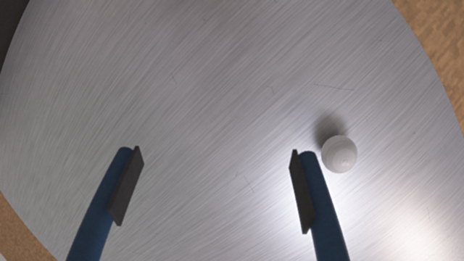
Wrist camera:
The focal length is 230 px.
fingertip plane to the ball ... 5 cm
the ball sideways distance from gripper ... Right: 10 cm
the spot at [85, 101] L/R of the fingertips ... Left
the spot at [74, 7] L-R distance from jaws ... Left: 18 cm
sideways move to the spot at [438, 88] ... Right: 24 cm
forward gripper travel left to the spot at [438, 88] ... 9 cm
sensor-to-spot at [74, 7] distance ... 21 cm
